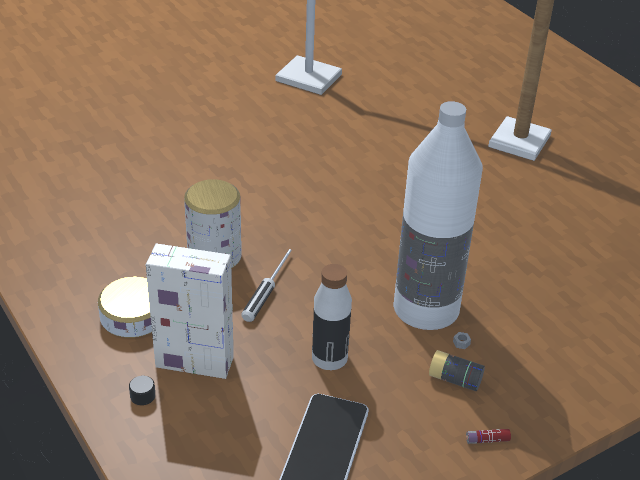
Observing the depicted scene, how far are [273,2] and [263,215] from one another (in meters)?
0.663

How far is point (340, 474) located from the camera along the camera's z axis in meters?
1.179

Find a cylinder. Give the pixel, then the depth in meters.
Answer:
(142, 390), 1.246 meters

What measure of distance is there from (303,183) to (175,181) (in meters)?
0.194

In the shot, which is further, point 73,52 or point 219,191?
point 73,52

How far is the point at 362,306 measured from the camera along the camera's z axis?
1401mm

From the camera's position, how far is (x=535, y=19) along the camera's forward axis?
5.133 ft

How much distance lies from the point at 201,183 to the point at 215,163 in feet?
0.745

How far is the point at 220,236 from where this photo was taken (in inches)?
55.07

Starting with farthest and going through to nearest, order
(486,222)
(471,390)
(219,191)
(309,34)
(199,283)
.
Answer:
1. (309,34)
2. (486,222)
3. (219,191)
4. (471,390)
5. (199,283)

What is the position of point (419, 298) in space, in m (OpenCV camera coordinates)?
(0.126, 0.074, 1.341)

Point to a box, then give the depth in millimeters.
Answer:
[191,310], 1229 millimeters

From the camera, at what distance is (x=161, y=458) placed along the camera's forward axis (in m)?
1.198

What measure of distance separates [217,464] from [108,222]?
0.467 m

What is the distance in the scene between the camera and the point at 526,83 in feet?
5.348

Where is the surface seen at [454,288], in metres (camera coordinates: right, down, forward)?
(0.170, 0.061, 1.336)

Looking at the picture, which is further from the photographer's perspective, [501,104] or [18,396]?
[18,396]

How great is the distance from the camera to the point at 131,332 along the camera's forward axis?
1332 millimetres

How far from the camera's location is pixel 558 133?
1.733m
